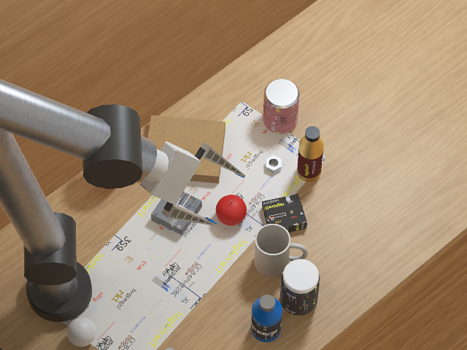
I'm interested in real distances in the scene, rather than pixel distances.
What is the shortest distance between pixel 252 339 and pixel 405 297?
84.9 cm

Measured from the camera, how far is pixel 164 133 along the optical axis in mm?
3185

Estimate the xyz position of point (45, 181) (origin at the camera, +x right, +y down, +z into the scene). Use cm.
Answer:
(-47.5, 1.6, 381.7)

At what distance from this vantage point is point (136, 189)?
3.151 meters

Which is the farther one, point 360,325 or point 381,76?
point 360,325

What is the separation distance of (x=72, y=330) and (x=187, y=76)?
1.188 m

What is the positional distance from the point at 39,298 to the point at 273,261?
47.1 cm

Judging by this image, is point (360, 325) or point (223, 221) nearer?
point (223, 221)

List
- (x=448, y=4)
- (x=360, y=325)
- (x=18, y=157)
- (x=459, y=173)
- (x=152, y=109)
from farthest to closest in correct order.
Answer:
1. (x=152, y=109)
2. (x=360, y=325)
3. (x=448, y=4)
4. (x=459, y=173)
5. (x=18, y=157)

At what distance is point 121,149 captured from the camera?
2.485 meters

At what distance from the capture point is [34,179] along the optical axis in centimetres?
264.0

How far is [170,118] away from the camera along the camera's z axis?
3.203 meters

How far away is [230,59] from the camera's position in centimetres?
406.6

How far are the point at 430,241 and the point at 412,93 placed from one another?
36.1 centimetres

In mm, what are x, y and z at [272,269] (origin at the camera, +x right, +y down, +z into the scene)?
(78, 189, 3022)

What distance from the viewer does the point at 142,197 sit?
3.141 meters

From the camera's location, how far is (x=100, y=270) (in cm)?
305.7
